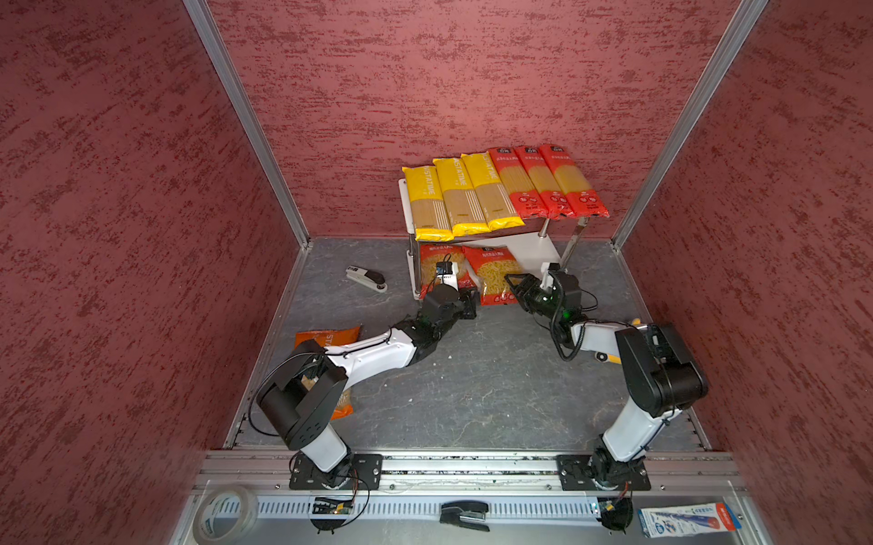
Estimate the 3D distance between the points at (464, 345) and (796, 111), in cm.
88.6
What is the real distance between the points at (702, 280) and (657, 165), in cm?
37.3
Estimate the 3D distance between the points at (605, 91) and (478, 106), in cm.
33.1
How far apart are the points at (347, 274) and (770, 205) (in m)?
1.107
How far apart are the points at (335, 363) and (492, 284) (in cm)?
58.8
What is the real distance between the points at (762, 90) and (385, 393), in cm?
111.9
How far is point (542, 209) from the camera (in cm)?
78.0
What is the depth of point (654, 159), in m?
1.013
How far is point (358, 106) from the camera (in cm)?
88.2
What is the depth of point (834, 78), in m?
0.576
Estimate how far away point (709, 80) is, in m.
0.815
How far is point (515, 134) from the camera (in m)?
0.938
